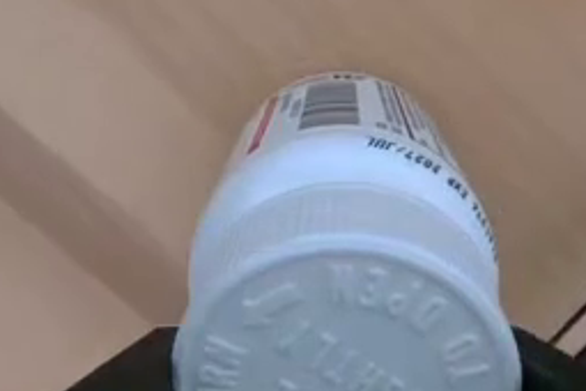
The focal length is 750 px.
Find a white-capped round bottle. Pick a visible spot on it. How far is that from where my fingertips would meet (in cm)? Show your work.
Where the fingertips would meet: at (346, 357), depth ≈ 10.9 cm
White-capped round bottle: at (348, 350), depth ≈ 8.8 cm
Forward = object depth - fingertip depth = 8.8 - 10.9 = -2.1 cm
Right of the fingertips ≈ -0.2 cm
Down from the fingertips ≈ -0.4 cm
Straight-line distance = √(forward² + right² + down²) = √((-2.1)² + (-0.2)² + (-0.4)²) = 2.1 cm
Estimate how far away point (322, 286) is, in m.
0.086
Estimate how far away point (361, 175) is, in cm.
9.9
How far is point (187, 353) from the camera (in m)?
0.090
